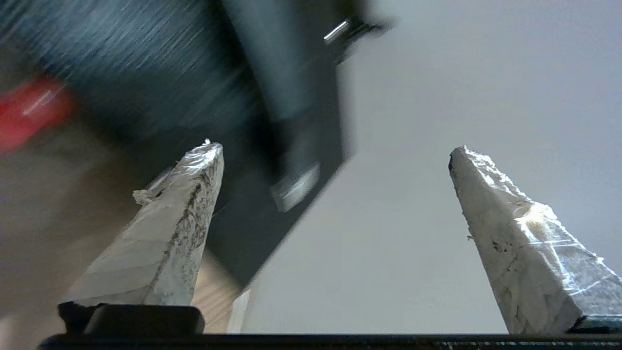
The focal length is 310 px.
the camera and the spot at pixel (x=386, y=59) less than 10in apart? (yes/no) no
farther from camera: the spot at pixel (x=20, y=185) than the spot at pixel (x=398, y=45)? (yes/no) no
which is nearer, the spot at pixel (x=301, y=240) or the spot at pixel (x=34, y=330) It's the spot at pixel (x=34, y=330).
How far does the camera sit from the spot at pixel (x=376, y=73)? It's roughly 17.0in from the lens.
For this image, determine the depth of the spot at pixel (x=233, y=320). Close to 20.8in.
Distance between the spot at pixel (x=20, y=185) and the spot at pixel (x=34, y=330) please ~5.4in
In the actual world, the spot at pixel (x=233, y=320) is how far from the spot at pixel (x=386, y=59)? Just about 18.8in.
